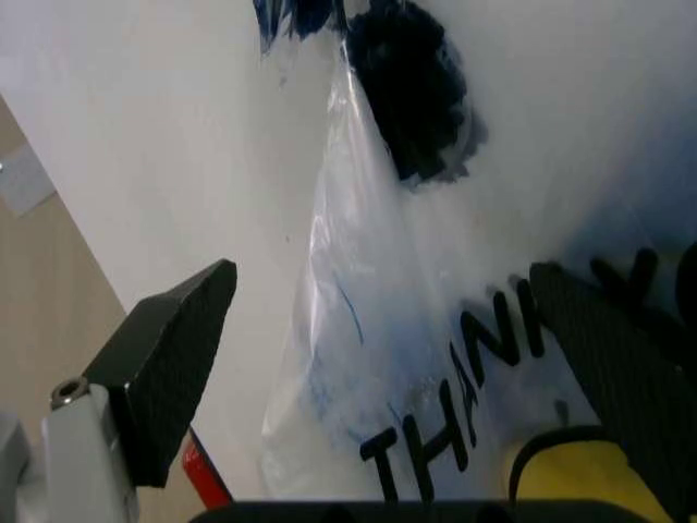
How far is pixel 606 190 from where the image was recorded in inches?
3.50

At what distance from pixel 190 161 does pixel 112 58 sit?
4.11 inches

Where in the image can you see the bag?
[436,361]

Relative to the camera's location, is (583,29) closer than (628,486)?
Yes

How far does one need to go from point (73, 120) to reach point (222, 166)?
334mm

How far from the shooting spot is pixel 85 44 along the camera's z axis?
0.313 metres

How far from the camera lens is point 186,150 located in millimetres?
263

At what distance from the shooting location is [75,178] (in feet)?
1.799

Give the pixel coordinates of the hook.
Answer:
(340,15)

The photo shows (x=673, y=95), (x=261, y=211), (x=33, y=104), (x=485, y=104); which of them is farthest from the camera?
(x=33, y=104)

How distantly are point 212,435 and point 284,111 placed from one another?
0.553 meters

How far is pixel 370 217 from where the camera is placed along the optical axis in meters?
0.121

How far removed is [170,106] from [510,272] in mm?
243

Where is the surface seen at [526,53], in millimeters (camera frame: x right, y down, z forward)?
(45, -39, 87)

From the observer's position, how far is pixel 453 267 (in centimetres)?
12.5

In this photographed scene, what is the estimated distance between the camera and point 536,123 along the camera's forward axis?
0.092 meters

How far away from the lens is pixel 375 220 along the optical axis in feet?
0.396

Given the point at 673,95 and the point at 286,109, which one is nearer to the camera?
the point at 673,95

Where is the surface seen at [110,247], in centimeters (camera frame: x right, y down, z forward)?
(-38.9, -1.8, 57.7)
